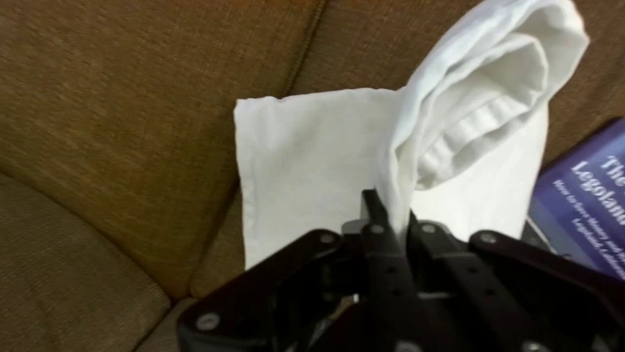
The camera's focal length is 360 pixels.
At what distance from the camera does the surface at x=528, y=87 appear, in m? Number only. 0.165
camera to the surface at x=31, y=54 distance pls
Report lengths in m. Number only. 0.380
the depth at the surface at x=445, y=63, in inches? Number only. 5.6
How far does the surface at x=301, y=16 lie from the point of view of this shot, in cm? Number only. 32.2
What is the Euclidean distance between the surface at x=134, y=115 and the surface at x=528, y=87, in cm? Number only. 34.8
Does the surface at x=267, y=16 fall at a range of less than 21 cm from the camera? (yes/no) No.
